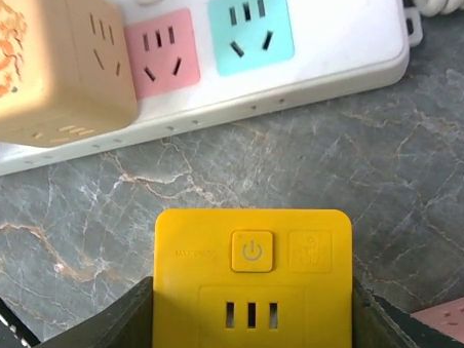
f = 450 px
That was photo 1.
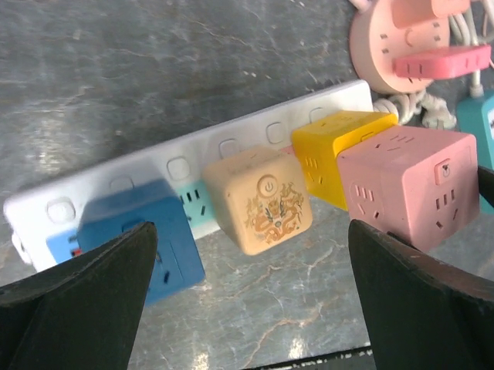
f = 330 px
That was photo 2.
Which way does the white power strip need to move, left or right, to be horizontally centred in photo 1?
left
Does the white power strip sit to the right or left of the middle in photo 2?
left
